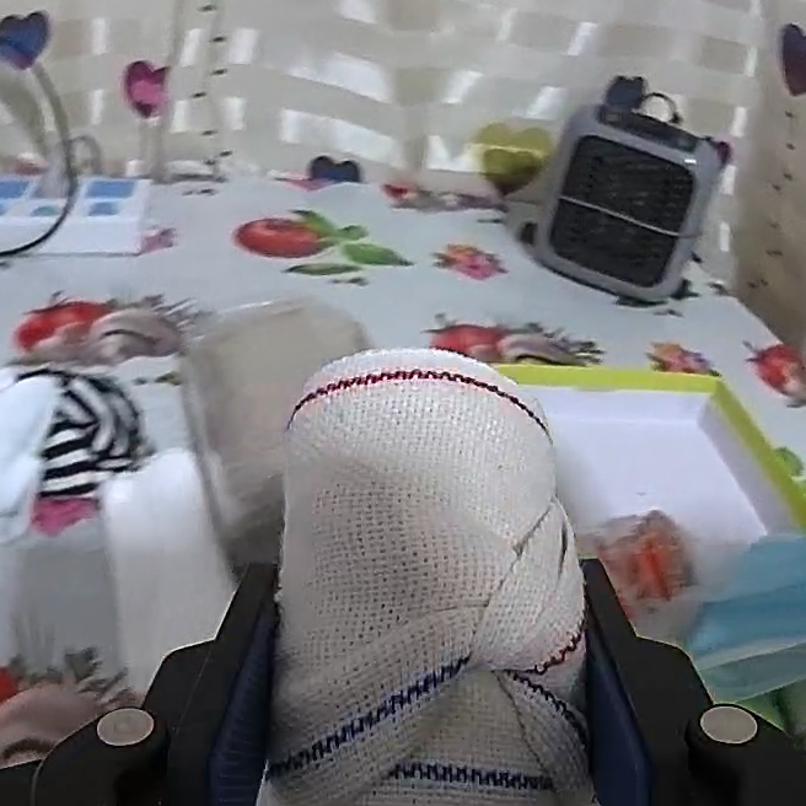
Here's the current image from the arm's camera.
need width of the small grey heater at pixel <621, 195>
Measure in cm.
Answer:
It measures about 12.3 cm.
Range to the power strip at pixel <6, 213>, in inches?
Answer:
The camera is 18.0 in from the power strip at pixel <6, 213>.
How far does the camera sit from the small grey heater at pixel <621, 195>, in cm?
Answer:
52.2 cm, roughly.
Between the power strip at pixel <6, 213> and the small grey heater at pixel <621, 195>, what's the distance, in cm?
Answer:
About 43.5 cm, straight-line.
